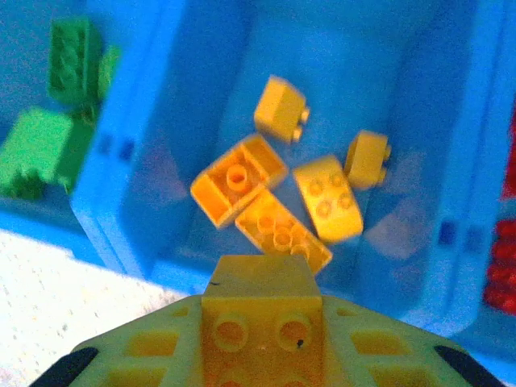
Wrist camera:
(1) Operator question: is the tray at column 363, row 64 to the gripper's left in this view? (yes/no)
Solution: No
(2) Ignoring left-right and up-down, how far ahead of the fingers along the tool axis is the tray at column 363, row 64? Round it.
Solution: 8 in
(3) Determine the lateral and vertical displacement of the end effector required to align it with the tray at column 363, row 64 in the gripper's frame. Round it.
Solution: Right 3 in, up 2 in
